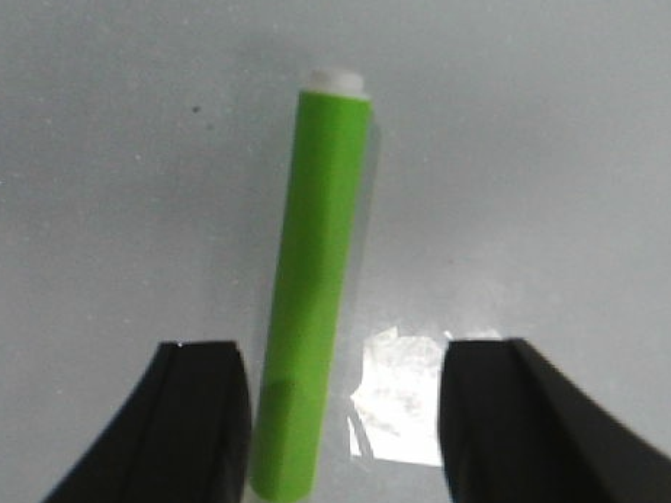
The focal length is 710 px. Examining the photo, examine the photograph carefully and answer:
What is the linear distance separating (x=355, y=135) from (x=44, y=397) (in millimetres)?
95

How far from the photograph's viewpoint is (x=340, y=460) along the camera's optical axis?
6.96 inches

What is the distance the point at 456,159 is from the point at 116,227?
0.262 feet

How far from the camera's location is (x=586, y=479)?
80mm

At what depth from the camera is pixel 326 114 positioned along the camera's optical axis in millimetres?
146

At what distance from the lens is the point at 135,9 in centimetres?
15.5

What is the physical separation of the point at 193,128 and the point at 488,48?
0.069m

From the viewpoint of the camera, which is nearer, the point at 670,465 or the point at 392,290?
the point at 670,465

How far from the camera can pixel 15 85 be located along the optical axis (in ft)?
0.516

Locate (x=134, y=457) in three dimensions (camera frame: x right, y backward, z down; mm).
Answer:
(-24, -87, 24)

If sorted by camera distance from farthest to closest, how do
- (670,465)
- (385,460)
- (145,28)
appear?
(385,460) > (145,28) > (670,465)

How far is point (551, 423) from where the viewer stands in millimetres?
91

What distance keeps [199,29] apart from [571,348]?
4.48 inches

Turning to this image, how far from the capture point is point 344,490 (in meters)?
0.178

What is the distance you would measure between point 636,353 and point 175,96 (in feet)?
0.406

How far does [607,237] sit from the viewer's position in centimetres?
16.9

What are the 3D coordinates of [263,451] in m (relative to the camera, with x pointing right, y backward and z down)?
(-0.016, -0.165, 0.045)

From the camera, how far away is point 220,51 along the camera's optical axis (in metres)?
0.158

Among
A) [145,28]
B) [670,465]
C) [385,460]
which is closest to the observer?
[670,465]

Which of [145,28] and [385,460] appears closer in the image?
[145,28]

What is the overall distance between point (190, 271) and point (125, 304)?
0.056ft

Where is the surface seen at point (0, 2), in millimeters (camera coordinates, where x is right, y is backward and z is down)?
(-73, -154, -55)

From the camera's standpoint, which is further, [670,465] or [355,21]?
[355,21]
